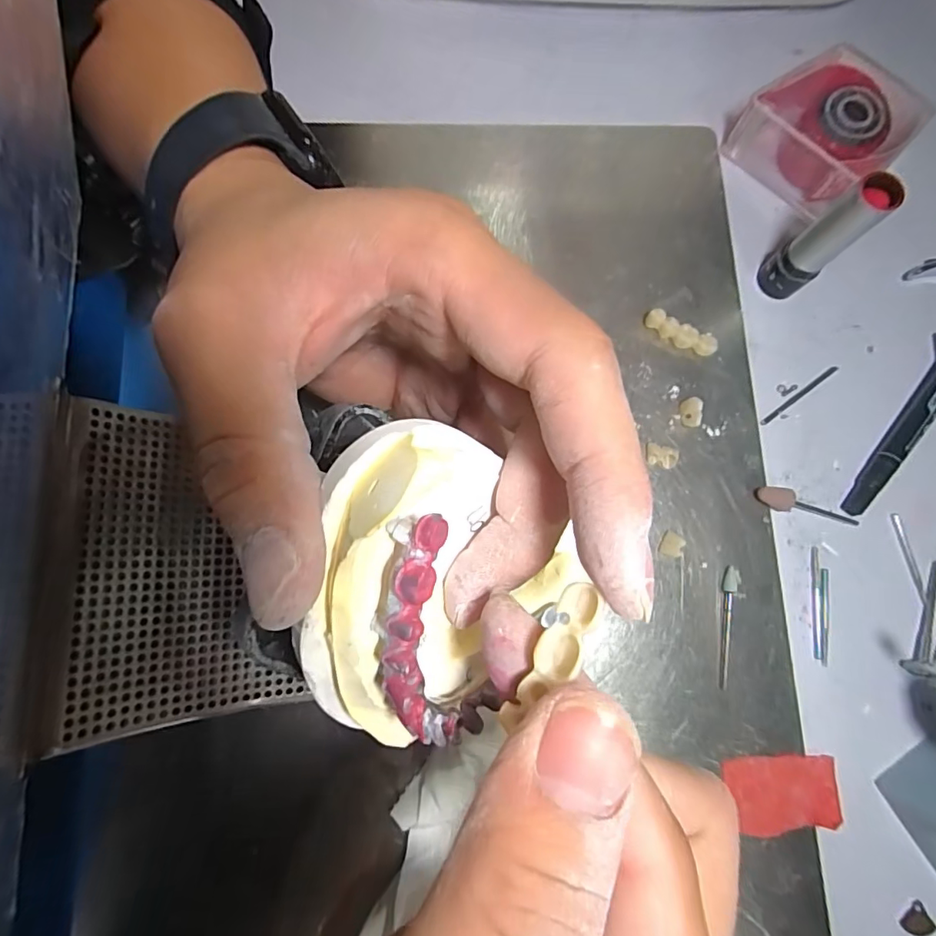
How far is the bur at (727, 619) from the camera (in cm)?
20.6
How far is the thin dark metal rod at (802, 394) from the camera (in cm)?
22.7
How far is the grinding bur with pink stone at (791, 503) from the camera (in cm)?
21.6
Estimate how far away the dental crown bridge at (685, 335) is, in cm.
22.7
